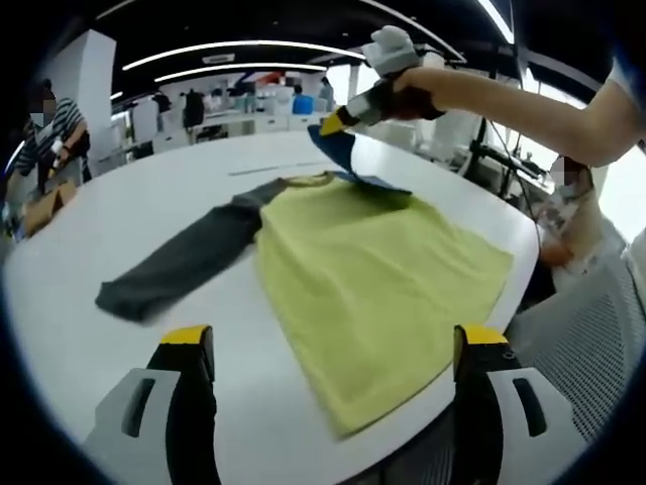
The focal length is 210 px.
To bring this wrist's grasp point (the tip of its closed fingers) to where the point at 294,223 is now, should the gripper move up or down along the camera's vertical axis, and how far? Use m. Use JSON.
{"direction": "up", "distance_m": 0.074}

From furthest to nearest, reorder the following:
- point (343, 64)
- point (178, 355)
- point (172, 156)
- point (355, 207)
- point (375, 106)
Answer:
point (343, 64) → point (172, 156) → point (355, 207) → point (375, 106) → point (178, 355)

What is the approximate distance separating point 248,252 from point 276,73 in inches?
254.24

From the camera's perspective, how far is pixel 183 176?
47.1 centimetres

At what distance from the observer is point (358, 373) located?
5.97 inches

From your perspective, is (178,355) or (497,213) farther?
(497,213)

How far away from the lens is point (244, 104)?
438.5 centimetres

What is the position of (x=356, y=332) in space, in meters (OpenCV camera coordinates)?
(0.023, 0.087, 0.185)

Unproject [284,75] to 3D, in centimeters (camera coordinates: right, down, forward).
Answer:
(-134.1, -461.4, 461.9)

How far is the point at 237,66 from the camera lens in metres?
3.857

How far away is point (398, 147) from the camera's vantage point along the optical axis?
3.072m

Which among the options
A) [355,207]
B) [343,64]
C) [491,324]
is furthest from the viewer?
[343,64]

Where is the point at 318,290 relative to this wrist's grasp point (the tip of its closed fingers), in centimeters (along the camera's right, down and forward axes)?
(-1.1, 0.3, 9.7)

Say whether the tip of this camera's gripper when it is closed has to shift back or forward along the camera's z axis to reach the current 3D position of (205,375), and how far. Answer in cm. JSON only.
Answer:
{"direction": "back", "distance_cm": 5.9}

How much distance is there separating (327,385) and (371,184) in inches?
15.27

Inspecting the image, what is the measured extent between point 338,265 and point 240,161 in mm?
492

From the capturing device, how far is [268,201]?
13.98 inches

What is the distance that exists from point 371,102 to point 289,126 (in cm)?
230.5

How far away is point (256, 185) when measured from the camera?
42.8 centimetres

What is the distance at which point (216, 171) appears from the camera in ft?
1.618

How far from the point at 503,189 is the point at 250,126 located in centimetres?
269.7

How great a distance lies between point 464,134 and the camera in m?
3.273

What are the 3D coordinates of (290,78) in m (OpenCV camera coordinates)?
(-1.175, -4.545, 4.715)

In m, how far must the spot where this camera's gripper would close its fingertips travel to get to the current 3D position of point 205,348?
0.073

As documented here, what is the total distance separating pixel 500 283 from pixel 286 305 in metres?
0.293

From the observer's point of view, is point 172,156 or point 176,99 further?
point 176,99

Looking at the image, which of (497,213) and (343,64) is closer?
(497,213)
